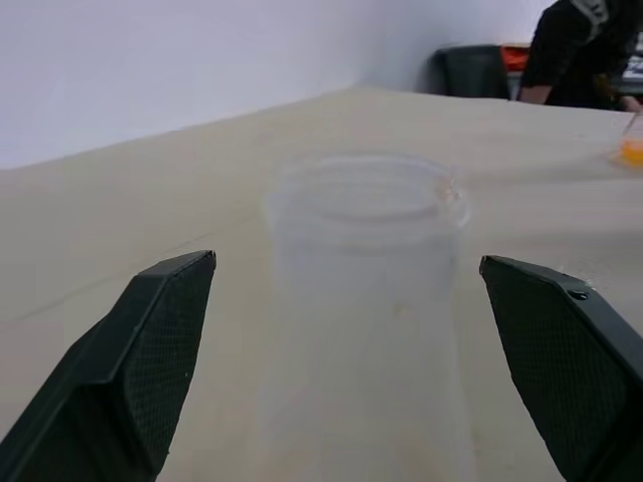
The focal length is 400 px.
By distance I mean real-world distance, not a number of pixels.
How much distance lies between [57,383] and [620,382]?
83mm

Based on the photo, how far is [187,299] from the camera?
0.082 m

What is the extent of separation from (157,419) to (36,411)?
0.019m

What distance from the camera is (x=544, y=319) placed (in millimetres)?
76

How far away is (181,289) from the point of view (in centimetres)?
7.9

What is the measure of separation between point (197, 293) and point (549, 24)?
3.889ft

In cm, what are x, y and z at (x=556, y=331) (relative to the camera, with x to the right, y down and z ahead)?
(4.4, 1.7, 7.2)

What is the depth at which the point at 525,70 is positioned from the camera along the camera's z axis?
3.250 ft

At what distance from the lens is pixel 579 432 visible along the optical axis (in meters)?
0.066

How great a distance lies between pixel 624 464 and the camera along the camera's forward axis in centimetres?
5.9

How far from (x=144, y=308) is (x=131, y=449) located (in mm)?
22

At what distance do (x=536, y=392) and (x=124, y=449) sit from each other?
3.03 inches

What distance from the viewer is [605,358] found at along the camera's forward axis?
61 mm

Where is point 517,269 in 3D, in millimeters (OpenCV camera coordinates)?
(45, 6, 88)

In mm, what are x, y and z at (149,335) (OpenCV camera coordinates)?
(-28, 16, 65)

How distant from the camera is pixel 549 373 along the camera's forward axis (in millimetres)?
74

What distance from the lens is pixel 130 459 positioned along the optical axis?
0.207 ft

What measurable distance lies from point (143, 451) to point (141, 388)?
1.1cm
